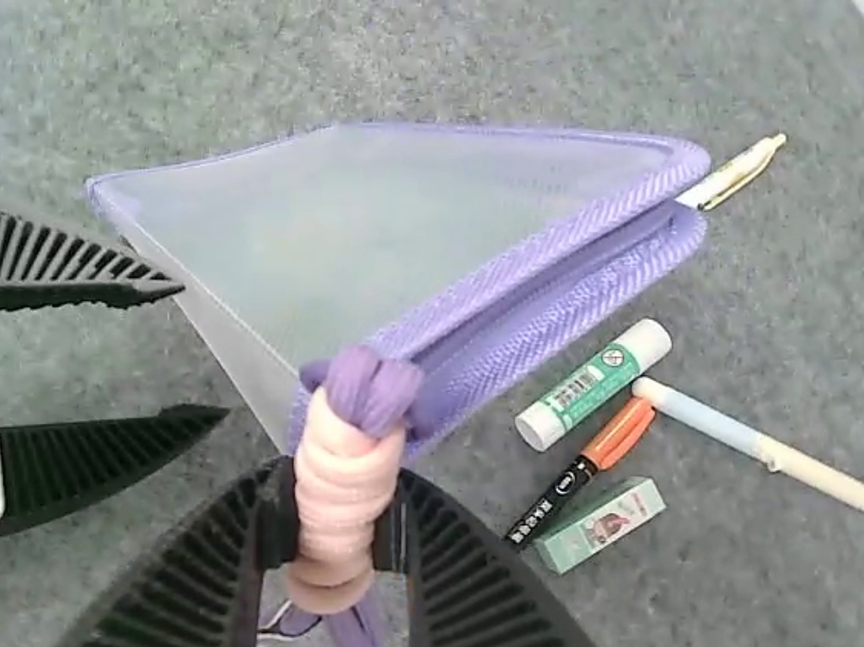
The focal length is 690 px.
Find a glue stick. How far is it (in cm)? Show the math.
Location: (597, 383)
Opposite edges: (523, 439), (663, 329)
Span in the image = √((663 − 523)² + (439 − 329)²) = 178 px
Actual span ≈ 8.6 cm
Depth = focal length × actual span / span in the image = 690 × 8.6 / 178 = 33.3 cm
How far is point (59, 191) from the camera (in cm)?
31.9
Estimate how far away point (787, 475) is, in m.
0.341
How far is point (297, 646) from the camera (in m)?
0.302
